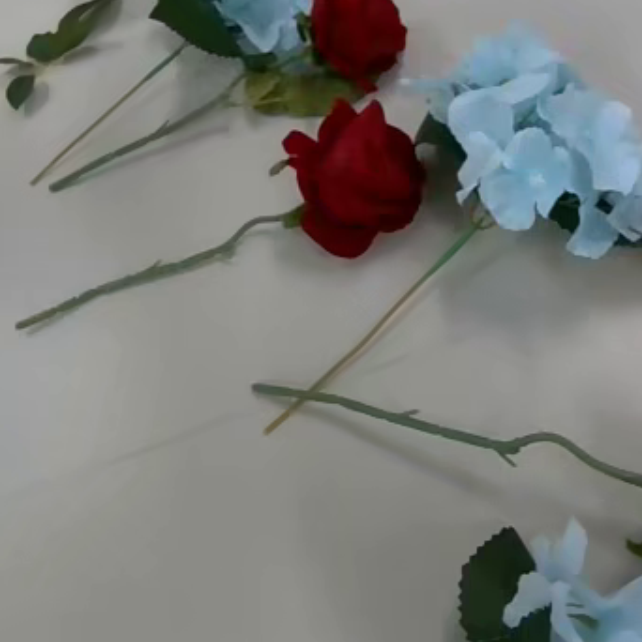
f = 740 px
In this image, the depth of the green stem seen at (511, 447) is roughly 39.3 centimetres.
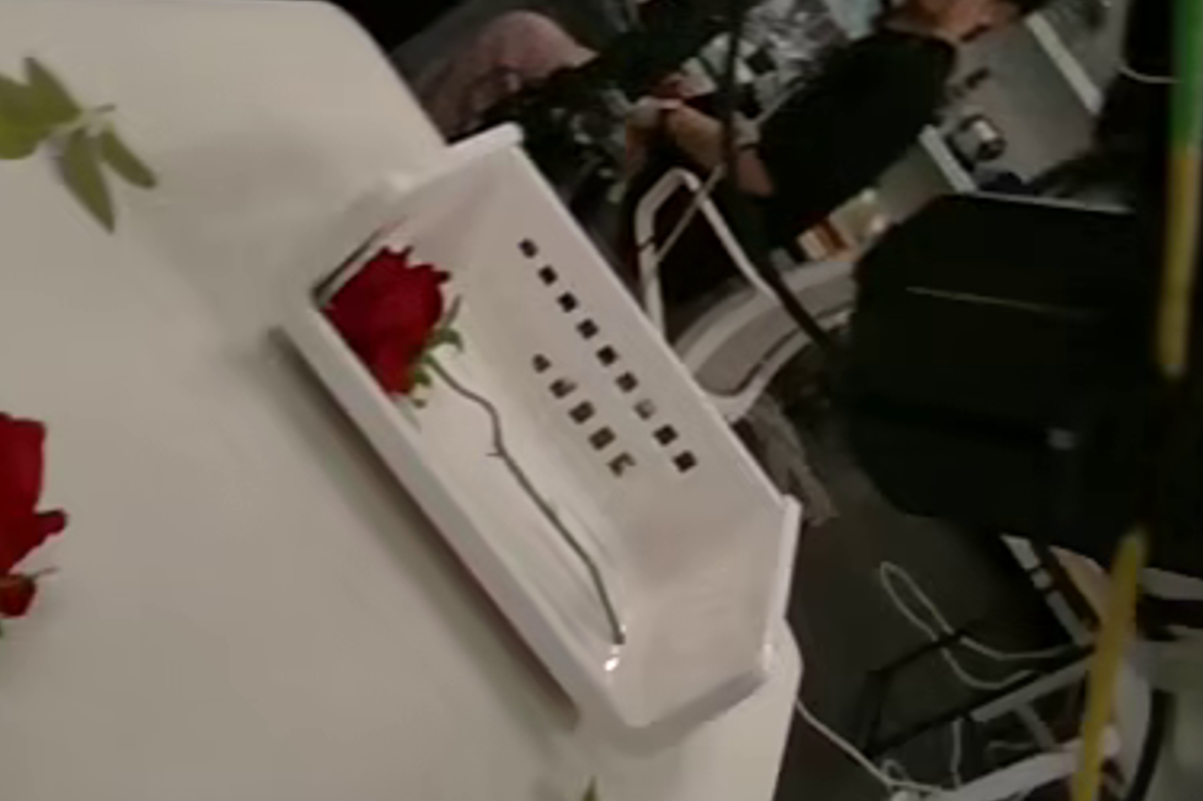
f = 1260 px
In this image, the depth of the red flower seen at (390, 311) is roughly 75.4 centimetres.
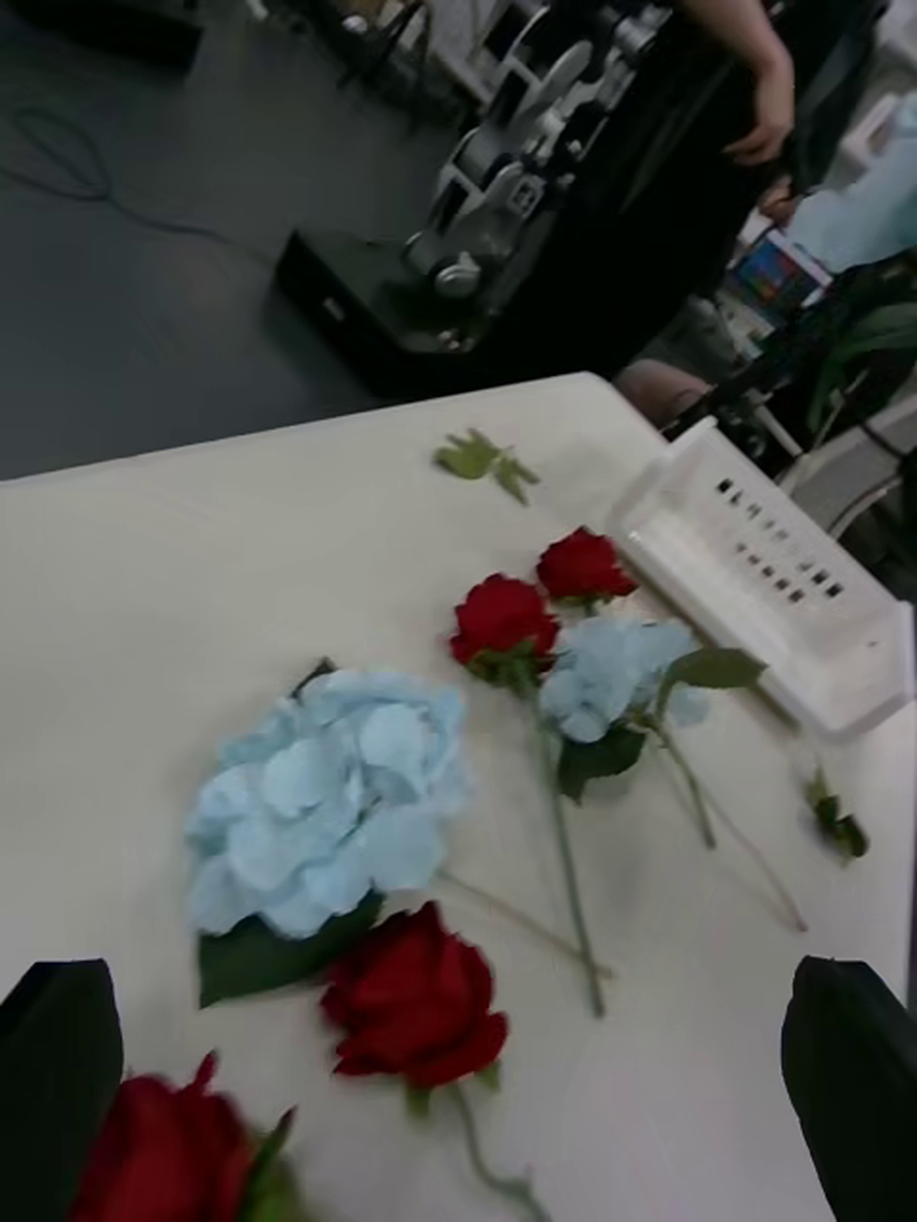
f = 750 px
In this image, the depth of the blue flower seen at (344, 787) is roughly 36.1 centimetres.
